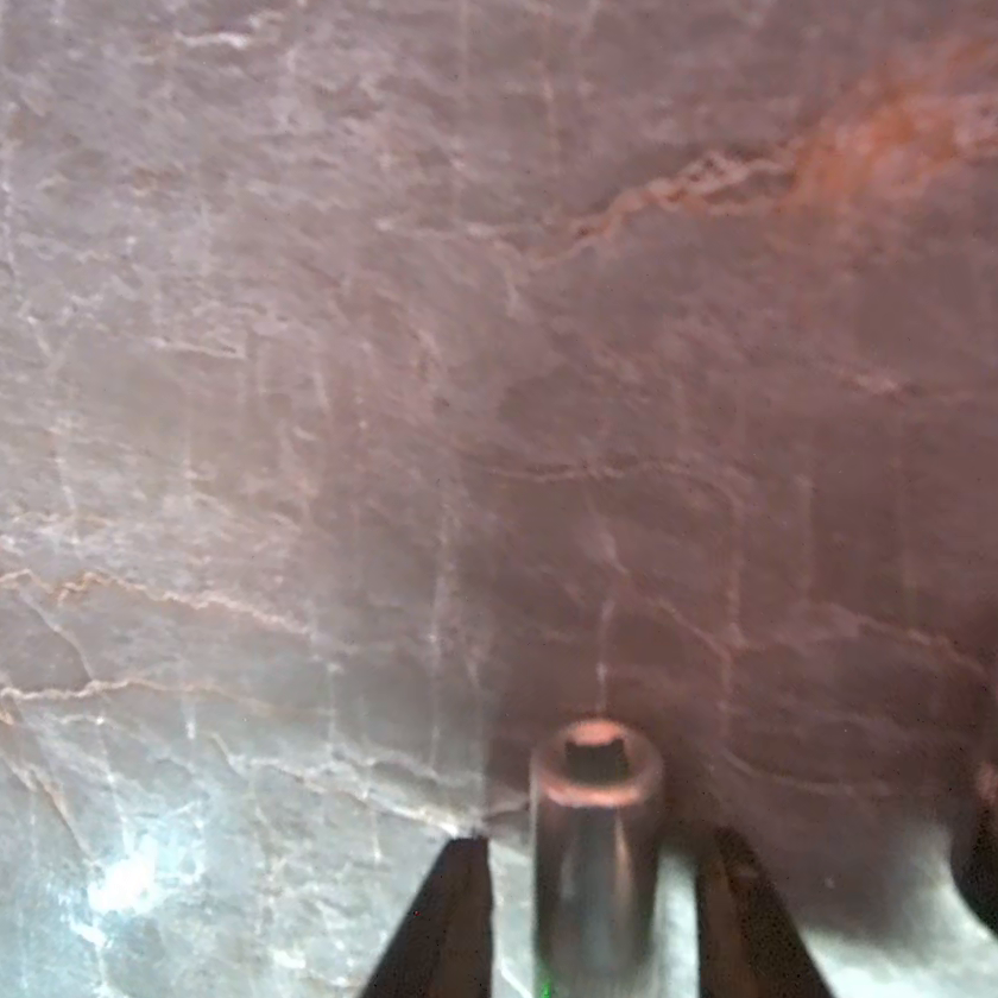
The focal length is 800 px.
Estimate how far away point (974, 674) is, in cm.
8.3
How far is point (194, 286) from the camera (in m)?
0.099
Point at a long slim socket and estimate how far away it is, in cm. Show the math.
Pixel: (592, 764)
Edge pixels: (534, 938), (655, 938)
Apparent span = 655 - 534 = 121 px
Real span: about 1.3 cm
Distance = focal length * real span / apparent span = 800 * 1.3 / 121 = 8.6 cm
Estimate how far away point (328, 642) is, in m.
0.105
